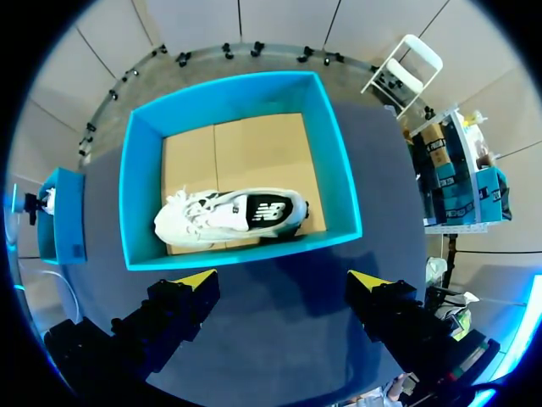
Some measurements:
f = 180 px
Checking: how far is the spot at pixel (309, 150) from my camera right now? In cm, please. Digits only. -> 38.3
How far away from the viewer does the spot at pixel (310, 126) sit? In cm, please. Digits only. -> 35.2
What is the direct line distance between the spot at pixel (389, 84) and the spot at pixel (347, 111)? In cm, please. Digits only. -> 183.8
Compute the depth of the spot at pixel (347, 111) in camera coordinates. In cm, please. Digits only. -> 41.2
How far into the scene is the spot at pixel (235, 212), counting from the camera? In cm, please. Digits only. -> 25.1
